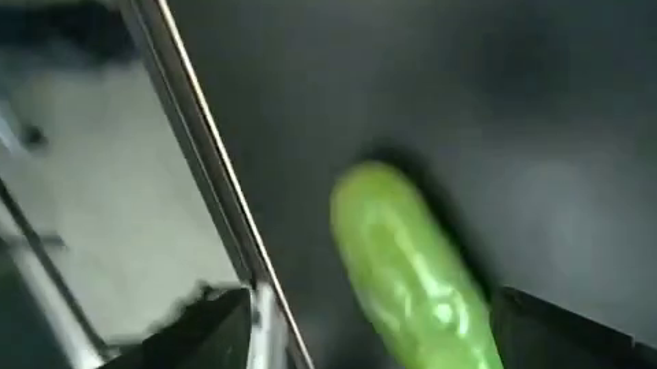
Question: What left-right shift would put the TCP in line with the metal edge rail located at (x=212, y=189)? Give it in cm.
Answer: For the metal edge rail located at (x=212, y=189): 8.0 cm to the left.

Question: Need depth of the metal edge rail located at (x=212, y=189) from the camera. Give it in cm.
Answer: Somewhere near 24.4 cm.

